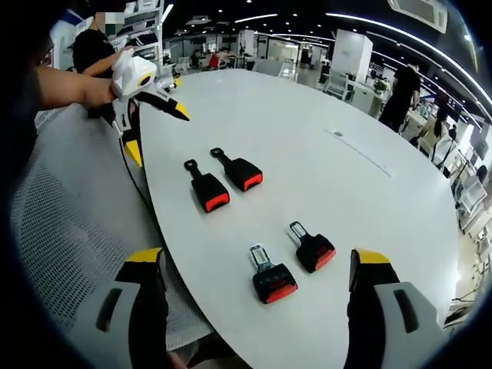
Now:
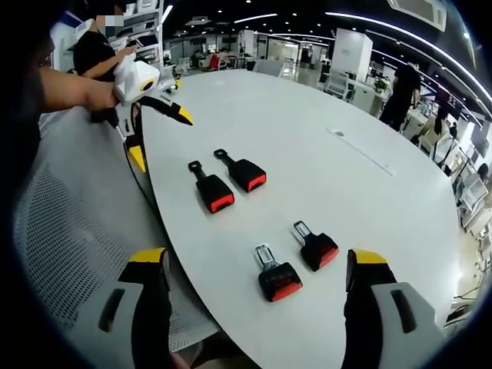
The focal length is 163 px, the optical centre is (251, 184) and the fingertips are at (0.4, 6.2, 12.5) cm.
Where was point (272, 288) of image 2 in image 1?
[267, 290]
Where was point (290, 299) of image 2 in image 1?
[285, 301]
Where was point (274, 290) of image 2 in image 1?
[268, 291]
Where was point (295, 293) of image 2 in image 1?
[290, 295]
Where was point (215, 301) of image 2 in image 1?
[210, 302]
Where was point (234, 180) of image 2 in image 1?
[230, 179]
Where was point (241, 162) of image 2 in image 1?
[238, 161]
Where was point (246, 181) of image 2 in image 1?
[242, 180]
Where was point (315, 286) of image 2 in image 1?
[311, 288]
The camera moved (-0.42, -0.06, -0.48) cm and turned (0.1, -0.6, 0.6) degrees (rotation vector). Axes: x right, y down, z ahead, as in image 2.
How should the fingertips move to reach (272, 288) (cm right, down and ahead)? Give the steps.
Same point in image 1: (267, 290)
Lens distortion: too large to triangulate
Estimated depth ≈ 18.2 cm
Right of the camera ≈ 2.8 cm
Down from the camera ≈ 13.8 cm
From the fingertips = (right, down, depth) - fingertips = (2.8, 13.8, 18.2) - (0.4, 6.2, 12.5) = (2.4, 7.6, 5.7) cm
Would the fingertips close on that exact spot? no
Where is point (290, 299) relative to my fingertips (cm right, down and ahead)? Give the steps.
Same point in image 1: (285, 301)
Lens distortion: too large to triangulate
Estimated depth ≈ 18.6 cm
Right of the camera ≈ 5.6 cm
Down from the camera ≈ 16.5 cm
From the fingertips = (right, down, depth) - fingertips = (5.6, 16.5, 18.6) - (0.4, 6.2, 12.5) = (5.2, 10.3, 6.1) cm
Would the fingertips close on that exact spot? no
